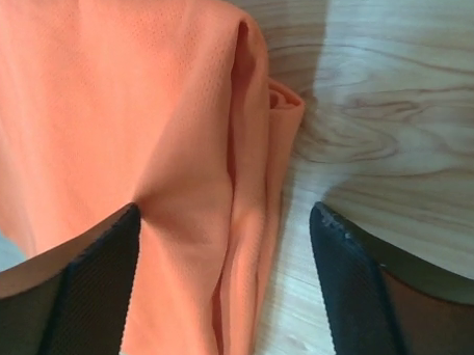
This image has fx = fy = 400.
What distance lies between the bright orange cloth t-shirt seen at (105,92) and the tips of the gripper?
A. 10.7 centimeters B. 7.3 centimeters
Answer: B.
